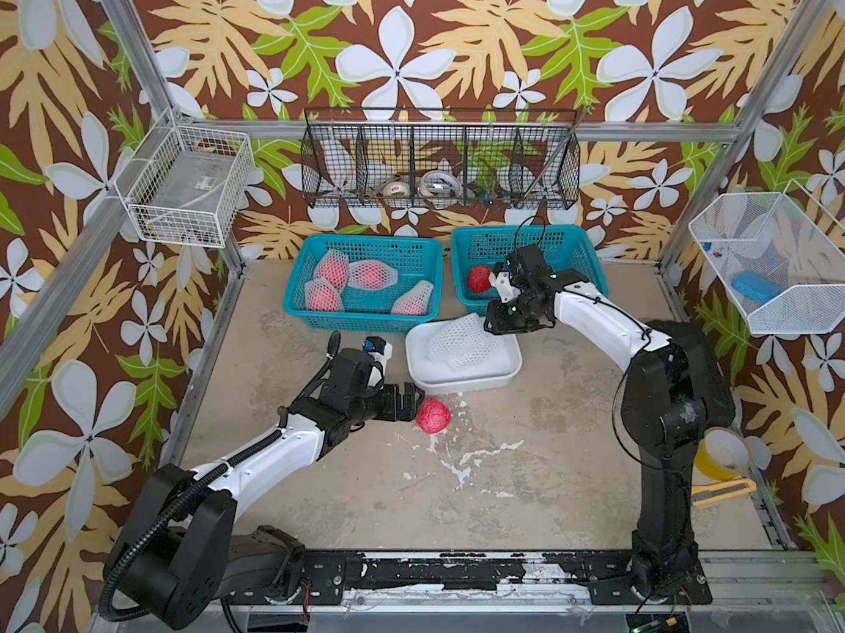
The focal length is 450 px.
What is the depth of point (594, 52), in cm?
84.4
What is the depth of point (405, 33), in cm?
82.0
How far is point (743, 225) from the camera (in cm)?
97.4
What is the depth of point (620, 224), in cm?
117.6
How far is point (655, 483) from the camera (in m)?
0.608
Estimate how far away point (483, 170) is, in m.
1.011
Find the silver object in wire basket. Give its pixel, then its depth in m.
(438, 185), 0.984 m
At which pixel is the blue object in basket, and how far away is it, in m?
(755, 286), 0.816 m
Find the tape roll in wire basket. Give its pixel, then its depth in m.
(396, 190), 0.976 m
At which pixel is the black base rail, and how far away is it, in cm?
(609, 580), 75.4 cm
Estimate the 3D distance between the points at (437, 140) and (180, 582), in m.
0.851
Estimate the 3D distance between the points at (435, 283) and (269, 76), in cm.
54.3
